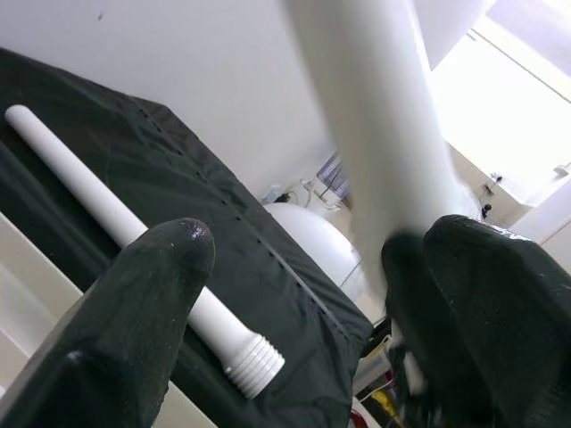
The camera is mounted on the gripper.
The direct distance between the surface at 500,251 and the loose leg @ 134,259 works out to 0.072 meters.
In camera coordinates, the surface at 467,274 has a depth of 0.080 meters.
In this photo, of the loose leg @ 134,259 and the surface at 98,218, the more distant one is the surface at 98,218.
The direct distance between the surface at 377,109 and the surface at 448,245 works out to 0.049 meters.
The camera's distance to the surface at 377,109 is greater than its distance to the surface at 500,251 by 0.042 meters.
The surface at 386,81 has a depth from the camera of 0.115 meters.
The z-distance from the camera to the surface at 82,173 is 0.387 meters.
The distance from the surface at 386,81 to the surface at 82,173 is 0.370 meters.
